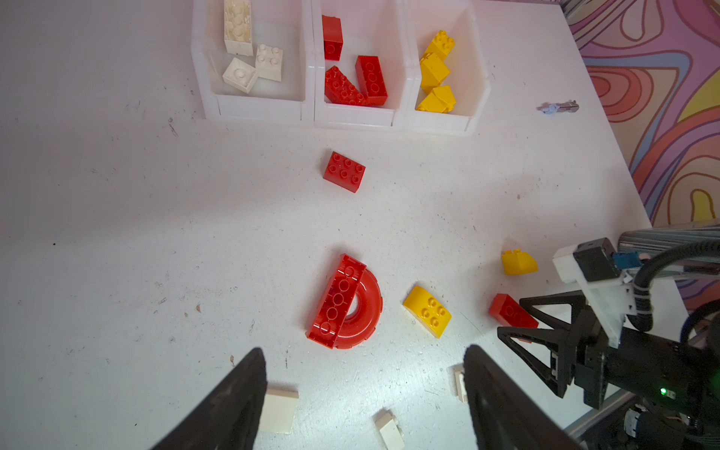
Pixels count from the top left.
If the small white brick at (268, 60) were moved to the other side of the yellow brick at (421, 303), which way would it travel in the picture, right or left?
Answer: Right.
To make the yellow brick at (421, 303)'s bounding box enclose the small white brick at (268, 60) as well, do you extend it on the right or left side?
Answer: Left.
